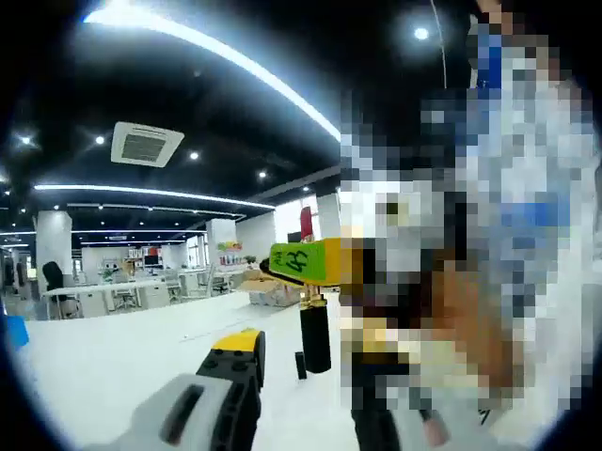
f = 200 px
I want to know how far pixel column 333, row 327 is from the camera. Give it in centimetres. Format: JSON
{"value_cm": 52.8}

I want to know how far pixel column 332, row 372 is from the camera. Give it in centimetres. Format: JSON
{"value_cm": 29.7}

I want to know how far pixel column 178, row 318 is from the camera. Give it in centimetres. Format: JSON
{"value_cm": 68.6}

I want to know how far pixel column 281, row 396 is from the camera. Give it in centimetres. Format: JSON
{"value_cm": 23.6}

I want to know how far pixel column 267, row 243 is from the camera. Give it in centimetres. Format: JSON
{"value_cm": 600.8}

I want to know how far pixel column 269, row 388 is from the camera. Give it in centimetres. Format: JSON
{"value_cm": 26.1}

